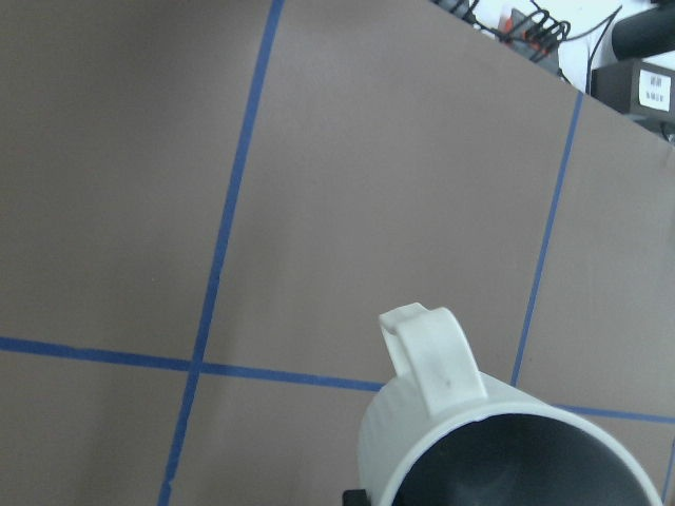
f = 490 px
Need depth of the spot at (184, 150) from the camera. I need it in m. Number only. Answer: 0.413
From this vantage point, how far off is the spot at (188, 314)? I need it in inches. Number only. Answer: 16.8
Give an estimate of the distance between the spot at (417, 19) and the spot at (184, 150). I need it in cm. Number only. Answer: 27.7
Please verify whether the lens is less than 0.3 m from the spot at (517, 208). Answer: no
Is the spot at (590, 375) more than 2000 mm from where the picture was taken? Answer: no
